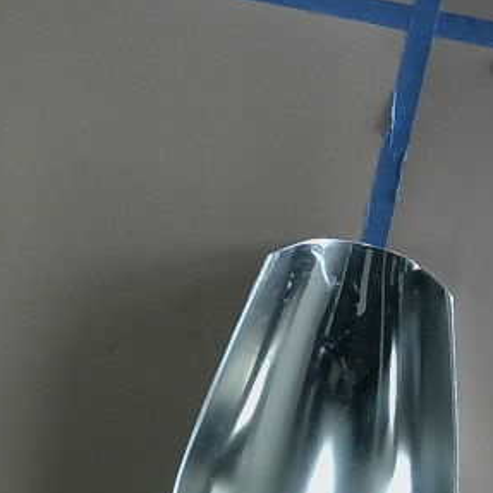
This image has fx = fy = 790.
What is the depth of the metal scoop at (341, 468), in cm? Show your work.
Actual span ≈ 9.8 cm
Endpoints: (181, 468), (456, 468)
Span in the image = 456 - 181 = 275 px
Depth = focal length · actual span / span in the image = 790 · 9.8 / 275 = 28.2 cm
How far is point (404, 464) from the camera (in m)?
0.28
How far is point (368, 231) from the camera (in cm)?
30.9
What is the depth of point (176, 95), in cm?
31.2
